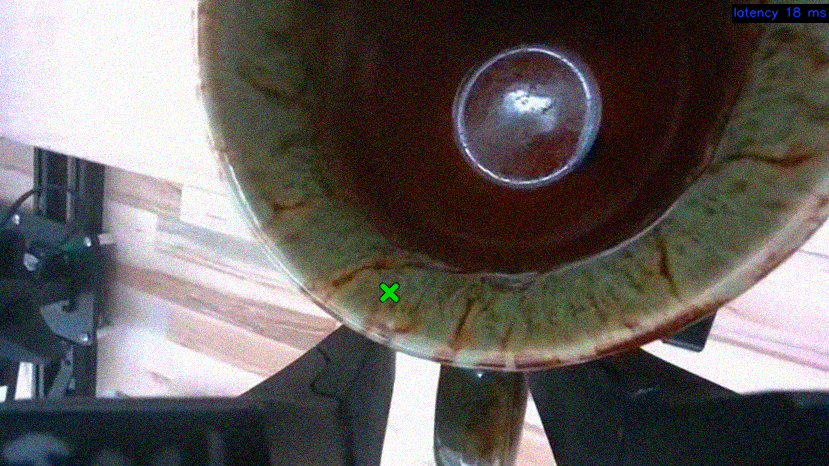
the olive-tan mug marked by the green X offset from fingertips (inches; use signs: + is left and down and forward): (0.6, -1.0, -1.5)
